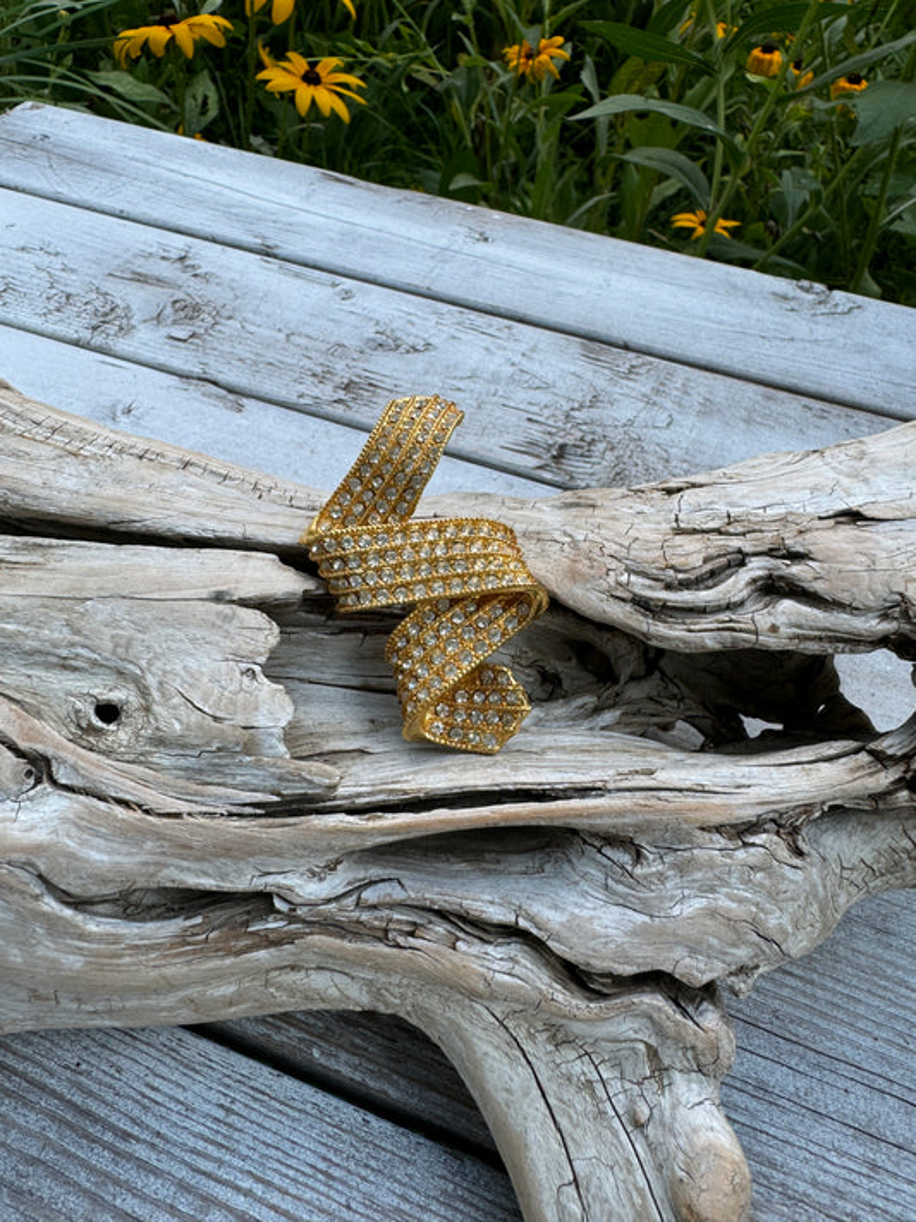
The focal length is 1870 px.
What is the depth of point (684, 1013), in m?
0.720
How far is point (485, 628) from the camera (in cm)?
73.6
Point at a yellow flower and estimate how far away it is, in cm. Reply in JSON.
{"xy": [170, 33], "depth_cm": 120.3}
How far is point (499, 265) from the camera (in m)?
1.088
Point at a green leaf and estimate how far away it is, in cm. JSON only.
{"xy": [655, 109], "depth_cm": 101.1}
